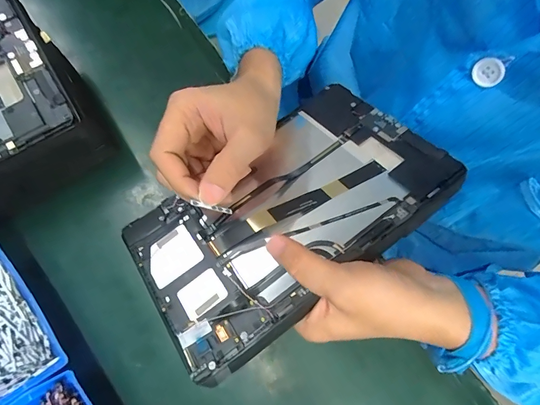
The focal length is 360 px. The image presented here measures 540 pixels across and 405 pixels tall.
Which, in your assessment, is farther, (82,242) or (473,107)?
(82,242)

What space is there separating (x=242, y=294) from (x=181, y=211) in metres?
0.098

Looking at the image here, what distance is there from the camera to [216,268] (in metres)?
0.267

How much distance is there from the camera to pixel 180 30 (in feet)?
1.289

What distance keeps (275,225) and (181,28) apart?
10.31 inches

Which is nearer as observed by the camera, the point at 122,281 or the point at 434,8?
the point at 434,8

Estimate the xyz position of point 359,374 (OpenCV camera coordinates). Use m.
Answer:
(0.079, 0.152, 0.313)

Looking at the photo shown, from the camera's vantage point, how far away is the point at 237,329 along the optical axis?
236mm

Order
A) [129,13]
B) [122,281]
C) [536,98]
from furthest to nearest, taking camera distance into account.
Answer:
[129,13]
[122,281]
[536,98]

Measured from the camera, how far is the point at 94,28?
39.1 cm

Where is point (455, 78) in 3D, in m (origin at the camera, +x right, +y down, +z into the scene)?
(0.136, -0.091, 0.263)

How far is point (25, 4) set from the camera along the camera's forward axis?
1.239 feet

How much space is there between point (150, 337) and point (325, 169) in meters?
0.214

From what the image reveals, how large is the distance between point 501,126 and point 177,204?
0.251 meters

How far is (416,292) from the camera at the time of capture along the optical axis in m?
0.231

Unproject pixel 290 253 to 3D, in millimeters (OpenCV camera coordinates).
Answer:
(14, 34, 239)

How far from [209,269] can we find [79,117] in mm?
152

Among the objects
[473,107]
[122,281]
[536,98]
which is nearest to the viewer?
[536,98]

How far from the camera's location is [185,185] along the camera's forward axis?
248 millimetres

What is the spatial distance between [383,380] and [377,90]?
0.279 meters

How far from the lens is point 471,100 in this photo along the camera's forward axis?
0.259m

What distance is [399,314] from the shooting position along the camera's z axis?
0.231m

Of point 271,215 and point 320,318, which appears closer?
point 320,318
